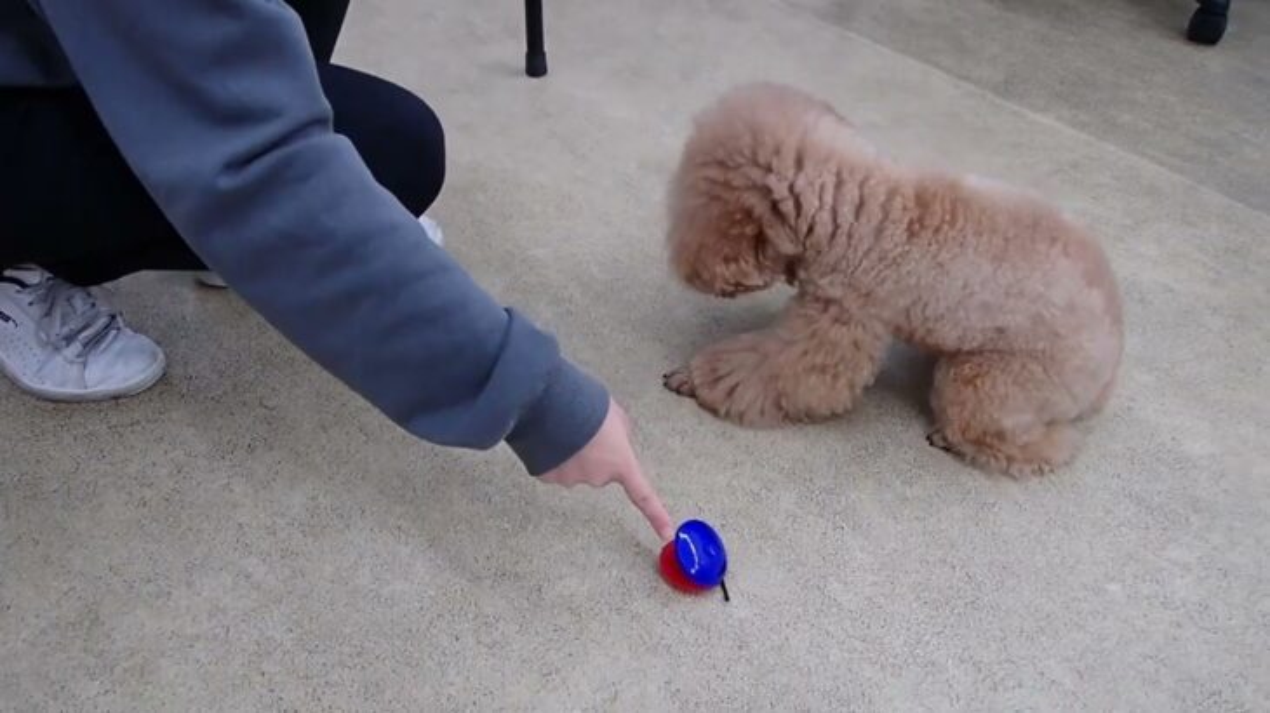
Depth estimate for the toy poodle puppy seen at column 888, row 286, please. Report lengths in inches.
53.5 in
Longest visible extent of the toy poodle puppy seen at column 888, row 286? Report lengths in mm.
380 mm
